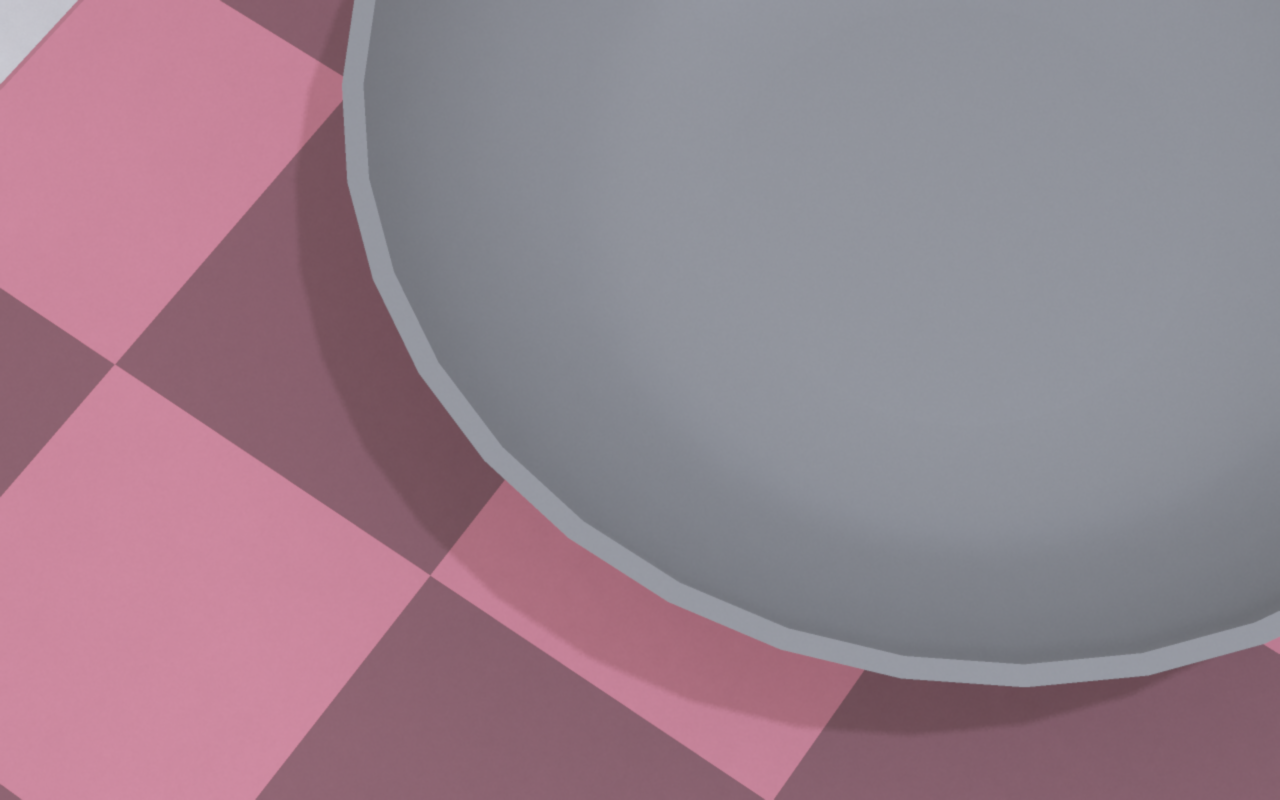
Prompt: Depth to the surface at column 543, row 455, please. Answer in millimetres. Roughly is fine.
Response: 366 millimetres

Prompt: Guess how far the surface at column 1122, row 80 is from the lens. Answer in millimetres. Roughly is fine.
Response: 418 millimetres

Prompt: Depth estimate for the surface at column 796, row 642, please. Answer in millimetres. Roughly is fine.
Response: 340 millimetres

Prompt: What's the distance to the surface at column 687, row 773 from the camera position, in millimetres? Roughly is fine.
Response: 377 millimetres

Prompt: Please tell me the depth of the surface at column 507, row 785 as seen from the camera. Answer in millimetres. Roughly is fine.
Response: 377 millimetres

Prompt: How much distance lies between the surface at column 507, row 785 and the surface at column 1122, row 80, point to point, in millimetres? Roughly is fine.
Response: 146 millimetres

